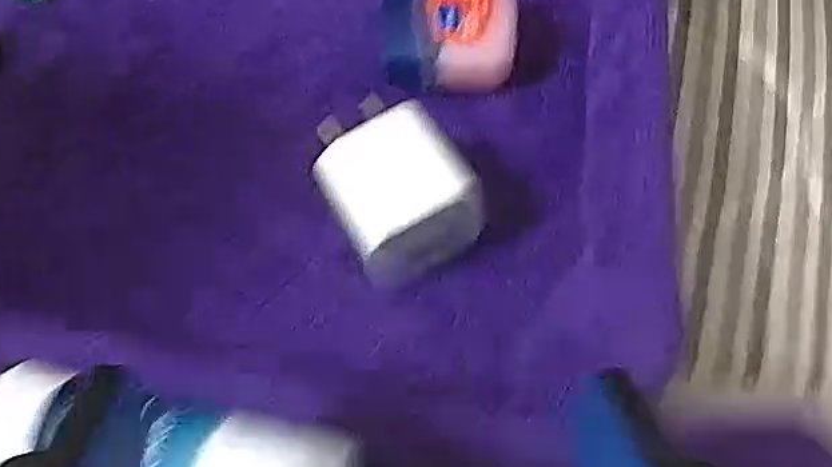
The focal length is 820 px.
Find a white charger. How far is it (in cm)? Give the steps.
Location: (391, 175)
Endpoints: (362, 120), (442, 261)
Size in the image = √((442 − 362)² + (261 − 120)²) = 162 px
Real size ≈ 3.7 cm
Depth = focal length × real size ÷ size in the image = 820 × 3.7 ÷ 162 = 18.7 cm
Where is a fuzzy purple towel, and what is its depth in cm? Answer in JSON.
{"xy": [124, 206], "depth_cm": 22.2}
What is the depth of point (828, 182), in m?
0.194
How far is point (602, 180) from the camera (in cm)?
17.5
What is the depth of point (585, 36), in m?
0.224
